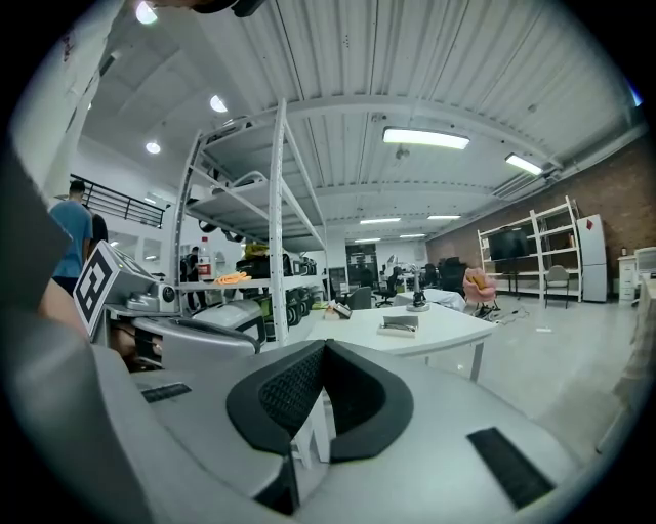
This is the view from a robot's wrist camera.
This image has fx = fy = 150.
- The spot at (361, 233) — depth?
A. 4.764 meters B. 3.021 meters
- A
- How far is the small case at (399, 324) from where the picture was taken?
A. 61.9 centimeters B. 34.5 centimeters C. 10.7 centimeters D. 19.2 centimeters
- A
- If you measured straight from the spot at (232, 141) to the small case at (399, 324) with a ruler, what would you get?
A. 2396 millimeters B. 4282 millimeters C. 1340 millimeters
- C
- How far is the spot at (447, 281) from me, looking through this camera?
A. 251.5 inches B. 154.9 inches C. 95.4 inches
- C
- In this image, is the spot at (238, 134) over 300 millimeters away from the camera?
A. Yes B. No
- A
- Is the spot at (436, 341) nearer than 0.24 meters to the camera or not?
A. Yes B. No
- B
